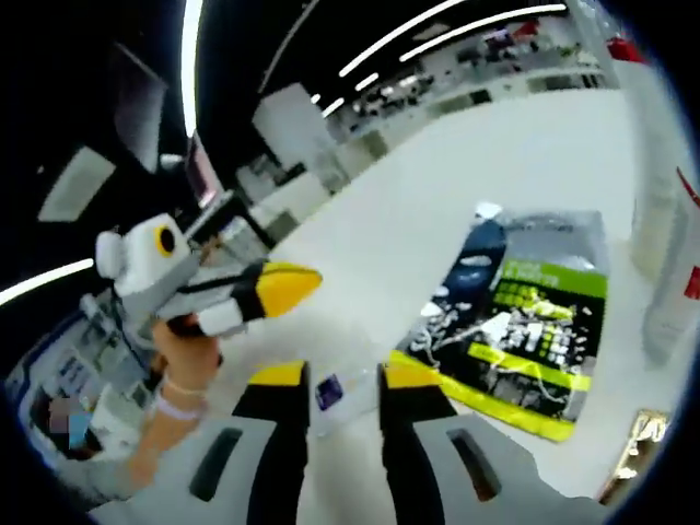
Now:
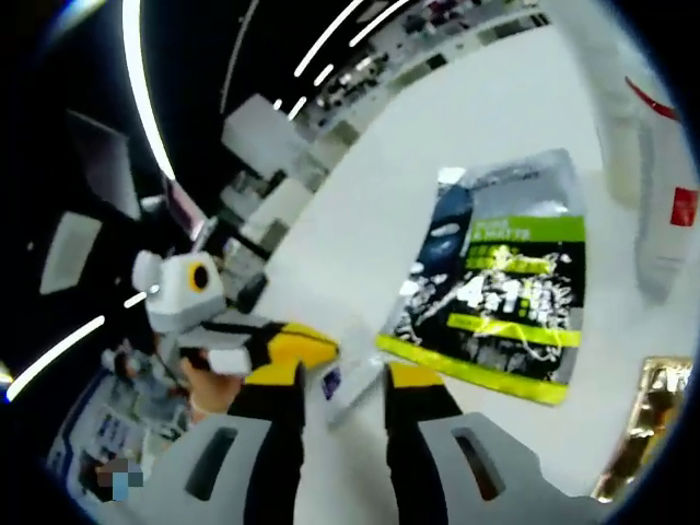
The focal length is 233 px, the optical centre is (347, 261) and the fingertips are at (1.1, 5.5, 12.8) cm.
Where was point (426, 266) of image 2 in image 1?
[451, 291]
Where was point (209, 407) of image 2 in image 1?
[183, 382]
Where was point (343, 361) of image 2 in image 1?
[347, 370]
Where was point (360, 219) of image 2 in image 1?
[383, 231]
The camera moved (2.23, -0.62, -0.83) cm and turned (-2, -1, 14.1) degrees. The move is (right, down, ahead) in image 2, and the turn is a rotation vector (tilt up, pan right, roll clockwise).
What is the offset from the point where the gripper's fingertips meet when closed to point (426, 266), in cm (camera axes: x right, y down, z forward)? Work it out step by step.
In image 1: (451, 291)
Lens distortion: too large to triangulate
Estimated depth ≈ 15.5 cm
Right of the camera ≈ 5.5 cm
Down from the camera ≈ 0.3 cm
Offset = (right, down, depth) - fingertips = (5.5, 0.3, 15.5) - (1.1, 5.5, 12.8) = (4.4, -5.2, 2.7) cm
Between the fingers? no
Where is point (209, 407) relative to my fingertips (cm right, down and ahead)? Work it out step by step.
In image 1: (183, 382)
Lens distortion: too large to triangulate
Estimated depth ≈ 18.7 cm
Right of the camera ≈ -15.3 cm
Down from the camera ≈ 16.2 cm
Offset = (right, down, depth) - fingertips = (-15.3, 16.2, 18.7) - (1.1, 5.5, 12.8) = (-16.4, 10.7, 5.9) cm
Between the fingers? no
